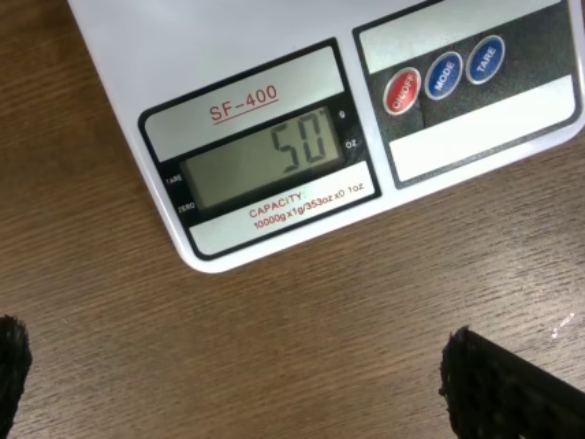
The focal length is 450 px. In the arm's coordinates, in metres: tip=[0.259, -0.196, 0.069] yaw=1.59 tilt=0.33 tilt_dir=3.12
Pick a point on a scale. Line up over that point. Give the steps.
Scale: pixel (332, 77)
Spot straight below the gripper: (239, 265)
Offset right in the image ≈ 0.030 m
Offset up in the image ≈ 0.065 m
Image right, in the arm's axes = (cos(yaw), sin(yaw)) = (cos(1.59), sin(1.59)) = (-0.019, 1.000)
Image up, in the arm's axes = (-sin(yaw), cos(yaw)) = (-1.000, -0.019)
Move = offset right · image right + offset up · image up = 0.030 · (-0.019, 1.000) + 0.065 · (-1.000, -0.019) = (-0.066, 0.029) m
Target = tip + move = (0.259, -0.196) + (-0.066, 0.029) = (0.193, -0.167) m
Distance to move = √((-0.066)² + 0.029²) = 0.072 m
Lined up to begin with (within 0.02 m)? 0.072 ≥ 0.02, so no
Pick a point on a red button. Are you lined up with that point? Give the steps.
Red button: pixel (405, 84)
Spot straight below the gripper: (239, 265)
Offset right in the image ≈ 0.054 m
Offset up in the image ≈ 0.063 m
Image right, in the arm's axes = (cos(yaw), sin(yaw)) = (cos(1.59), sin(1.59)) = (-0.019, 1.000)
Image up, in the arm's axes = (-sin(yaw), cos(yaw)) = (-1.000, -0.019)
Move = offset right · image right + offset up · image up = 0.054 · (-0.019, 1.000) + 0.063 · (-1.000, -0.019) = (-0.064, 0.053) m
Target = tip + move = (0.259, -0.196) + (-0.064, 0.053) = (0.195, -0.143) m
Distance to move = √((-0.064)² + 0.053²) = 0.083 m
Lined up (within 0.02 m)? 0.083 ≥ 0.02, so no
